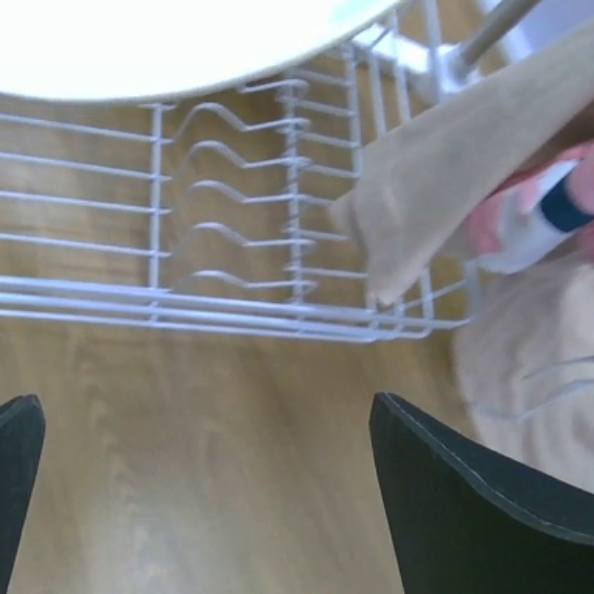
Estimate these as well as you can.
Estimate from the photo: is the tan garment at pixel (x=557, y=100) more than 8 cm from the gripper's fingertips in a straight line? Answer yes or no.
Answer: Yes
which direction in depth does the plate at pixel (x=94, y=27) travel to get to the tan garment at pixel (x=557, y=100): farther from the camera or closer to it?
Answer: farther
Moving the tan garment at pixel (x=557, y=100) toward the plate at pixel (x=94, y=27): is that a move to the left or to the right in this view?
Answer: left
